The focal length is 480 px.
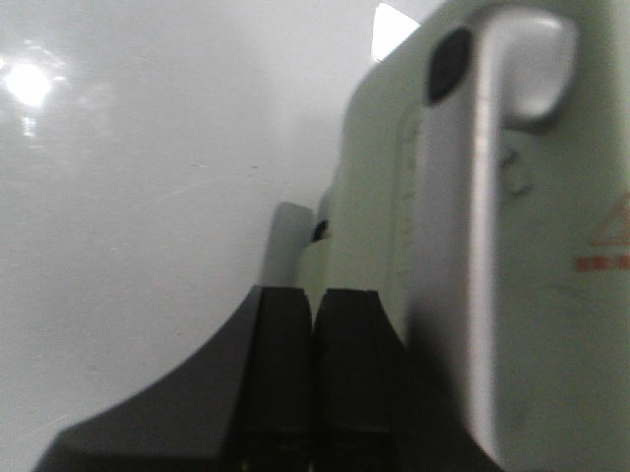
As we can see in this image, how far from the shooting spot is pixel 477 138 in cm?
11.3

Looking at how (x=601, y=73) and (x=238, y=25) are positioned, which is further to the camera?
(x=238, y=25)

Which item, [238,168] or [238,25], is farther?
[238,25]

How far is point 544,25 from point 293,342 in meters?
0.102

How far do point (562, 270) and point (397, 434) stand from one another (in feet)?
0.246

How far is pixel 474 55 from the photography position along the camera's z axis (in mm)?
120

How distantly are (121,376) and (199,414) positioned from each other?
227 mm

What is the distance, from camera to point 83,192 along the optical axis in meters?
0.277

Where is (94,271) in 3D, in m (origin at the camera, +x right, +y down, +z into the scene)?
(-0.123, 0.032, 0.271)

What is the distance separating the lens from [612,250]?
11.4 cm

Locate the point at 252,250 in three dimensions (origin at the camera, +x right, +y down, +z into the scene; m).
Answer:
(-0.043, 0.025, 0.330)

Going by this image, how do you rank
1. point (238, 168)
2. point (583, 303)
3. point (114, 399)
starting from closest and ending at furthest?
point (583, 303)
point (114, 399)
point (238, 168)

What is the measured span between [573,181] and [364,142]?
0.096 meters

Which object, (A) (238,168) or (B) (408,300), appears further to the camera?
(A) (238,168)

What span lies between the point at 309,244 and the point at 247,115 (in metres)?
0.105

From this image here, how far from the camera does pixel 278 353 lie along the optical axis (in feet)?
0.294

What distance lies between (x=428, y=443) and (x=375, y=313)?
0.128 ft

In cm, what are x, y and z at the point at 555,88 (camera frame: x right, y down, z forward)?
(6.3, -3.3, 12.7)

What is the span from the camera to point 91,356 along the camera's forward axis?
261 mm

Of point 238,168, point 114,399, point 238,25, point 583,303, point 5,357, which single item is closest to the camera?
point 583,303

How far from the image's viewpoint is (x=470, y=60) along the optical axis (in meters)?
0.120

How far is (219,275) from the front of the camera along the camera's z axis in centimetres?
31.2

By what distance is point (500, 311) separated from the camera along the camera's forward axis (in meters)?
0.132
